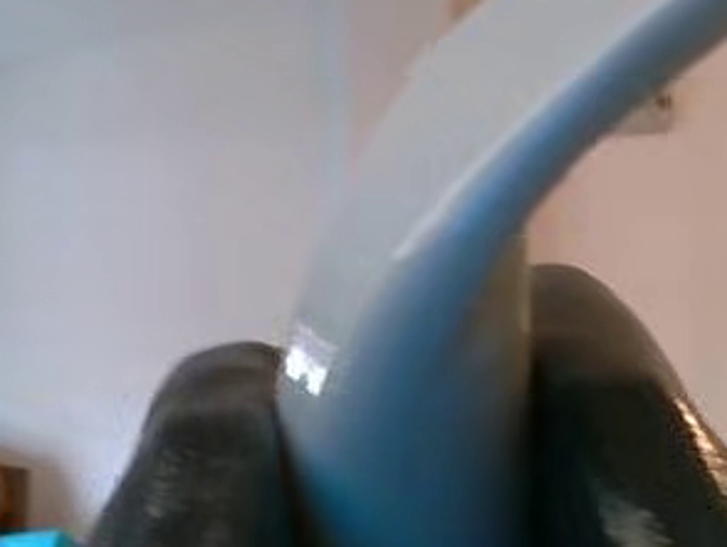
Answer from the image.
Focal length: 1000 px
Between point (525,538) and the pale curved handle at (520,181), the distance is 3cm.
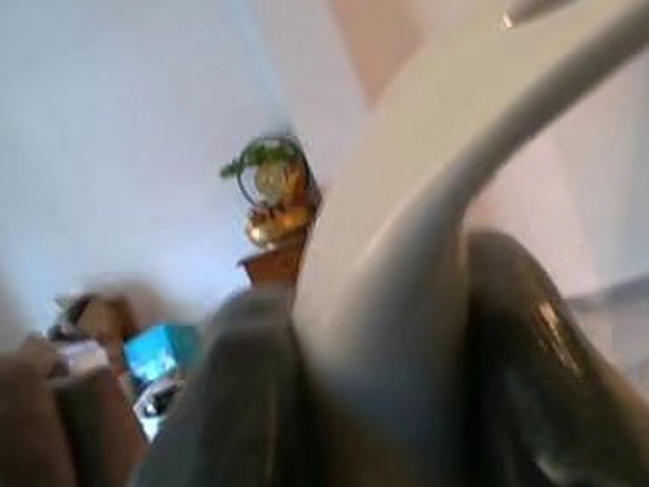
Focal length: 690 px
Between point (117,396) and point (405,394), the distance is 96cm.
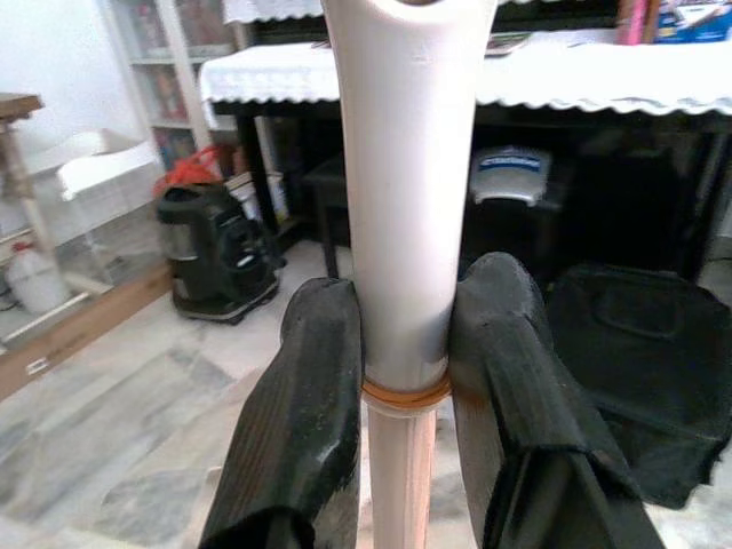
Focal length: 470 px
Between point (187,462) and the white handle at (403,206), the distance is 112cm.
